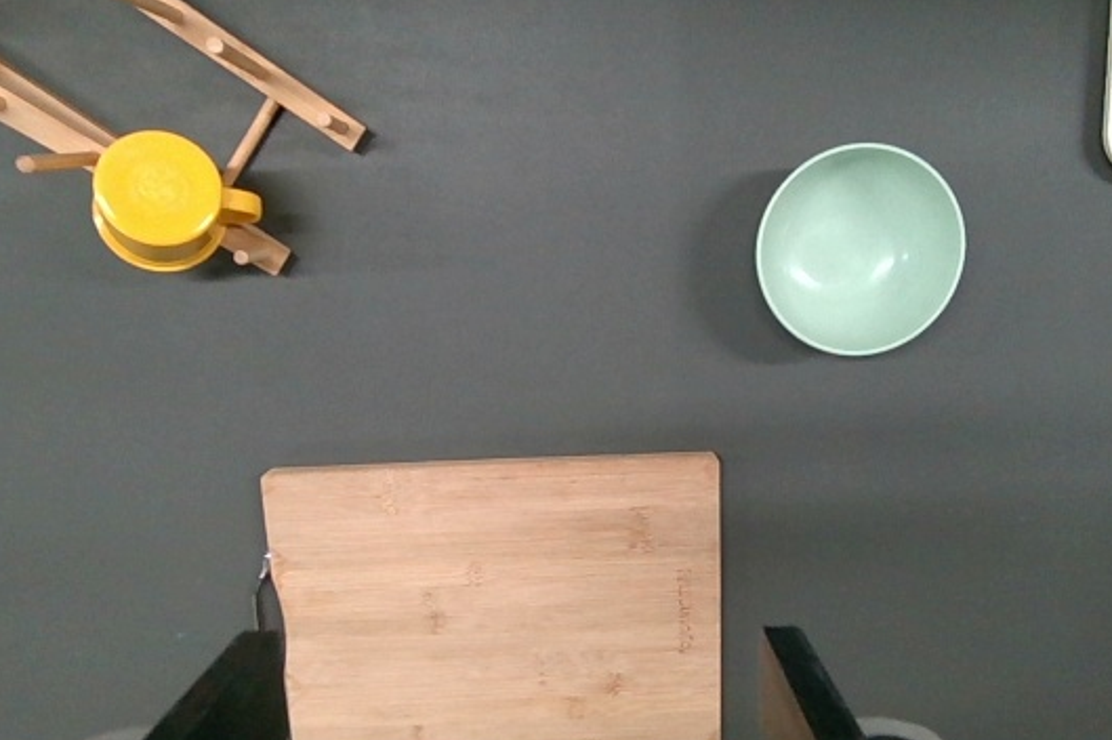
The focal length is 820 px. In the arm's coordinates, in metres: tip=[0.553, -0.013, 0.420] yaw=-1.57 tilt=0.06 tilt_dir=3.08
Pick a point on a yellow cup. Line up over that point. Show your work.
Yellow cup: pixel (165, 207)
Going straight down, the gripper lands at: (564, 369)
Error right in the image ~ -0.222 m
Error up in the image ~ 0.114 m
Image right, in the arm's axes = (cos(yaw), sin(yaw)) = (cos(-1.57), sin(-1.57)) = (0.001, -1.000)
Image up, in the arm's axes = (-sin(yaw), cos(yaw)) = (1.000, 0.001)
Move = error right * image right + error up * image up = -0.222 * (0.001, -1.000) + 0.114 * (1.000, 0.001) = (0.114, 0.222) m
Goal = tip + move = (0.553, -0.013) + (0.114, 0.222) = (0.667, 0.209) m
Length of the move = sqrt(0.114**2 + 0.222**2) = 0.250 m
Lined up already (within 0.02 m)? 0.250 >= 0.02, so no
